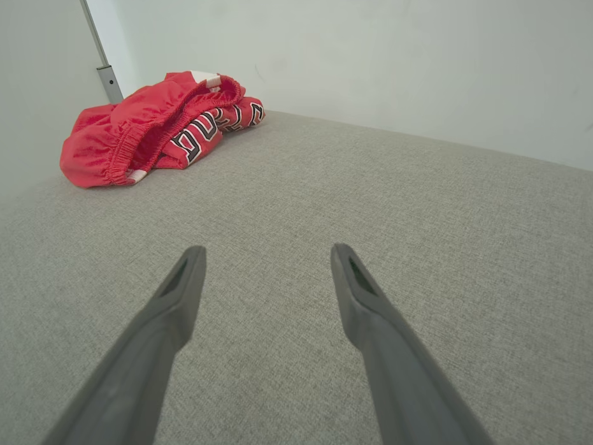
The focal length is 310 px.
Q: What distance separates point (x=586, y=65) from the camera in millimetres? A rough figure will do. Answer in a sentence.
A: Relative to the camera, point (x=586, y=65) sits at a depth of 398 mm.
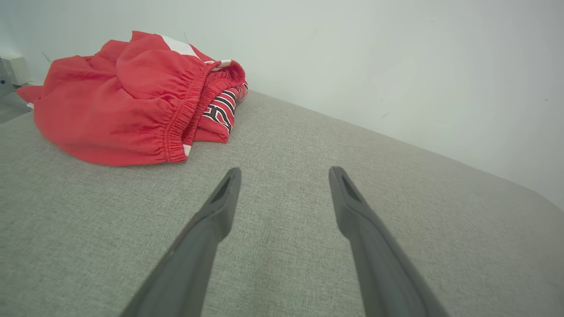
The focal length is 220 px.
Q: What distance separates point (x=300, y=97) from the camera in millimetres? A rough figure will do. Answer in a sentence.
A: Relative to the camera, point (x=300, y=97) sits at a depth of 624 mm.
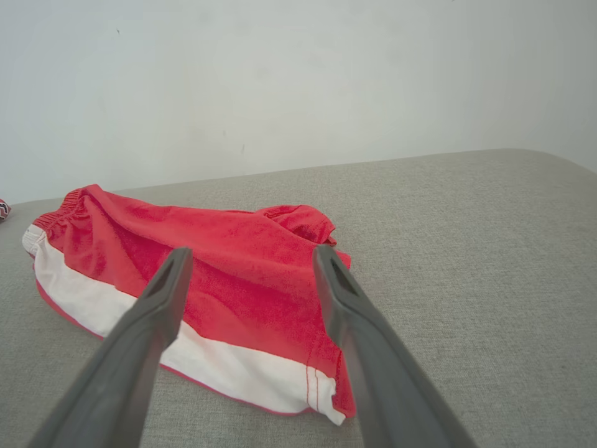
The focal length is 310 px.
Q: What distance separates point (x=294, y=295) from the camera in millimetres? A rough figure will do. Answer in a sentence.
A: Relative to the camera, point (x=294, y=295) sits at a depth of 210 mm.
